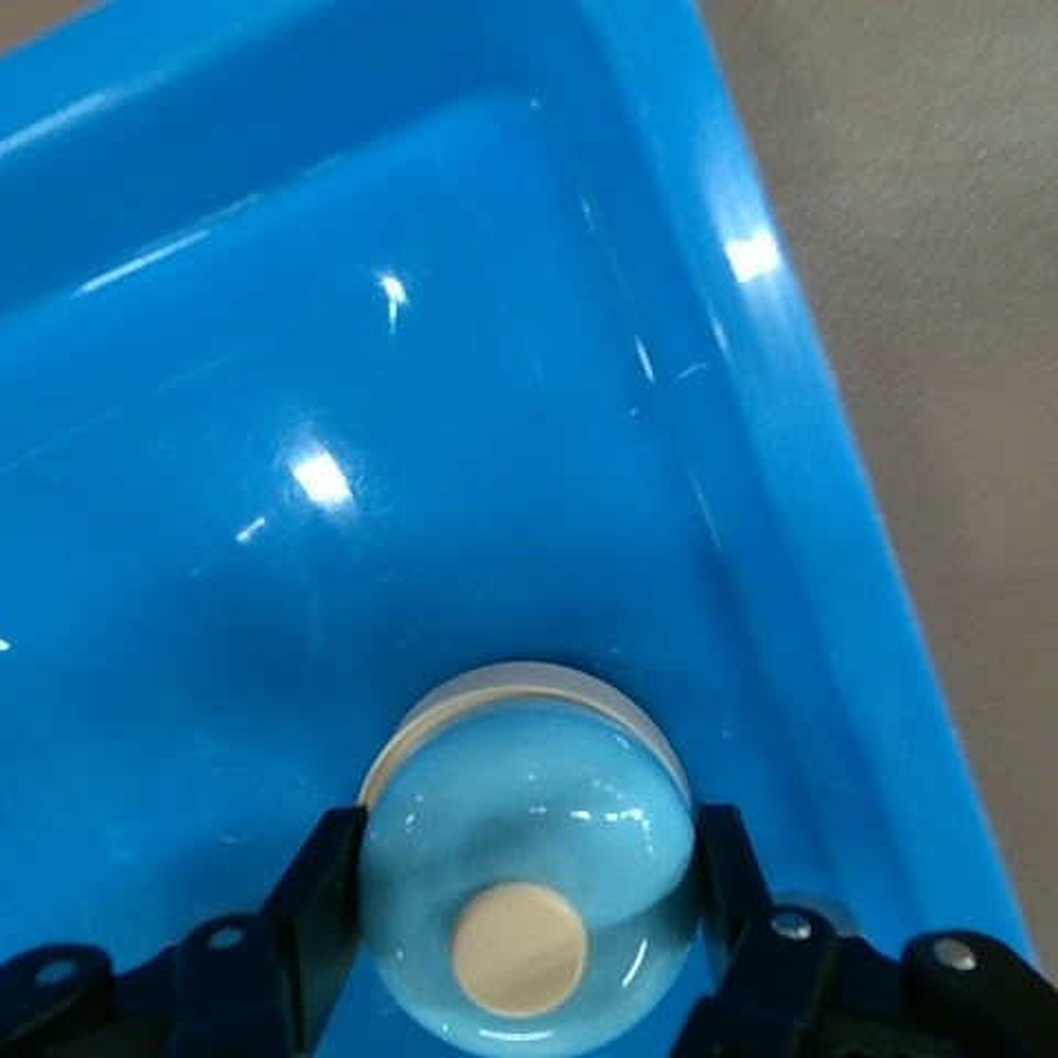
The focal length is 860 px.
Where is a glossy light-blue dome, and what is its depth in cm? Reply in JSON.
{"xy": [521, 847], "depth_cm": 12.7}
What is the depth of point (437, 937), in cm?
12.7
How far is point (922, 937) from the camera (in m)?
0.109
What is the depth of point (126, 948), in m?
0.189
